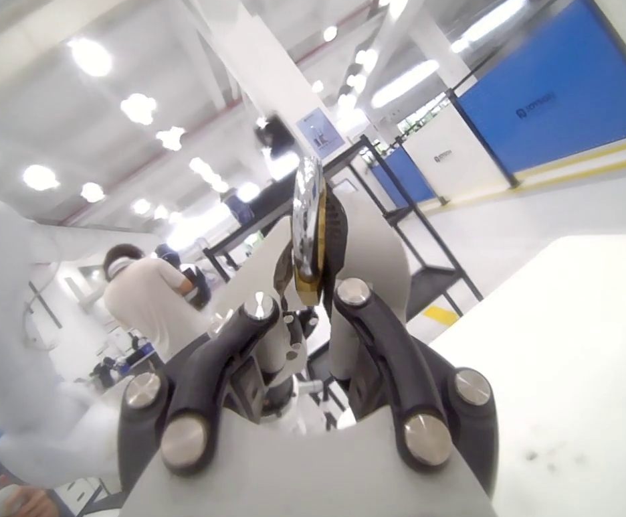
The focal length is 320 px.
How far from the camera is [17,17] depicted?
2307mm

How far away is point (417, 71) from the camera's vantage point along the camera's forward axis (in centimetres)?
573.2

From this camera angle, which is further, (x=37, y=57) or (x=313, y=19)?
(x=313, y=19)

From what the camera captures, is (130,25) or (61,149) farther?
(61,149)

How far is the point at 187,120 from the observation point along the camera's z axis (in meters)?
4.827

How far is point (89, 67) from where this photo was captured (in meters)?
3.053

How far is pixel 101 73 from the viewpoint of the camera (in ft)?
10.403

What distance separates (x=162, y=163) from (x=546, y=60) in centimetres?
523.5

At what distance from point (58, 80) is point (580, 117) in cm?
468.1

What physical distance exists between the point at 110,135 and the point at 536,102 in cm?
486.1

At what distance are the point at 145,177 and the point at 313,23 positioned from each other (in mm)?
3601

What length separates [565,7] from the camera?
1611 mm

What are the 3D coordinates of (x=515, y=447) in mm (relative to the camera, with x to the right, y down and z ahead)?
(223, 209, 361)

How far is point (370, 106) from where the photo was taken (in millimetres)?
6148

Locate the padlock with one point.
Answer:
(305, 232)

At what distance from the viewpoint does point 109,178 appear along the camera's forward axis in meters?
4.930

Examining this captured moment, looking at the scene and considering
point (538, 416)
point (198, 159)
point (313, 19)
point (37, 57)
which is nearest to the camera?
point (538, 416)

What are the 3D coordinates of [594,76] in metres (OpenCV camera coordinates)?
(1.756, -1.113, 1.760)
